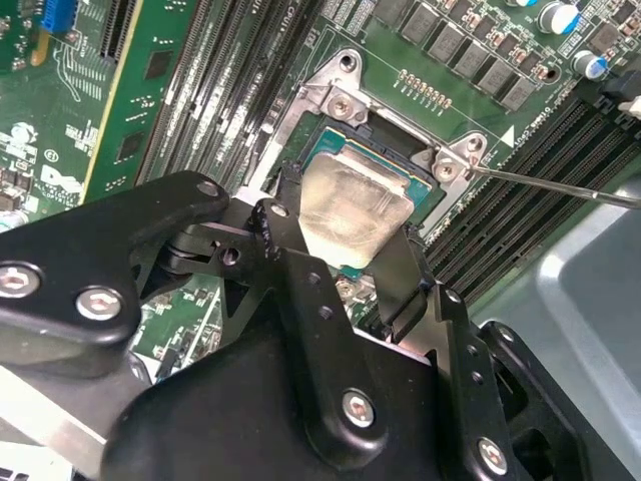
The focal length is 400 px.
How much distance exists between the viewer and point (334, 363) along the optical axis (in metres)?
0.068

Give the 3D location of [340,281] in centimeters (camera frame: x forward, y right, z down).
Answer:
(18.0, 1.0, 1.9)

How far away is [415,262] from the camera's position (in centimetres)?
13.3

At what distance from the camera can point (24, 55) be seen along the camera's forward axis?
11.8 cm

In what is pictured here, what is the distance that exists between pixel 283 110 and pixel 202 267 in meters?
0.068

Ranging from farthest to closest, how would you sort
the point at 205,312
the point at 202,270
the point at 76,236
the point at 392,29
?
the point at 205,312, the point at 392,29, the point at 202,270, the point at 76,236

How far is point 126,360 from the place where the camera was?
6.4 cm

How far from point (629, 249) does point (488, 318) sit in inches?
2.58

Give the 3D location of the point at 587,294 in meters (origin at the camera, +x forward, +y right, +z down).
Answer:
(0.155, 0.106, 0.022)

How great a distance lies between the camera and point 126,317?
0.061 metres

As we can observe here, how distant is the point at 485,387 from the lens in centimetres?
8.4

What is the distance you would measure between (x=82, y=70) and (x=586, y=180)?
19.1 centimetres

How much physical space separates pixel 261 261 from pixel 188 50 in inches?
3.06

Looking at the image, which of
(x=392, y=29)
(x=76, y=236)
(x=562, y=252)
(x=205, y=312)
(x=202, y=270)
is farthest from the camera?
(x=205, y=312)

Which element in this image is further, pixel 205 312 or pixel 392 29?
pixel 205 312

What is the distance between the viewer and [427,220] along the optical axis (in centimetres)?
16.6

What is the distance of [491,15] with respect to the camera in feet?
0.404

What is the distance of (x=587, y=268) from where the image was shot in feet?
0.527

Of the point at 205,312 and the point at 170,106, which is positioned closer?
the point at 170,106

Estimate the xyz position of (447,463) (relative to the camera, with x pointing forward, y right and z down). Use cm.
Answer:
(6.7, 2.2, 3.8)

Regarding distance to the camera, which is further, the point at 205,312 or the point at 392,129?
the point at 205,312

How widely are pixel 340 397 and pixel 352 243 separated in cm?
9.6

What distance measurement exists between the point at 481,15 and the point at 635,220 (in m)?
0.100
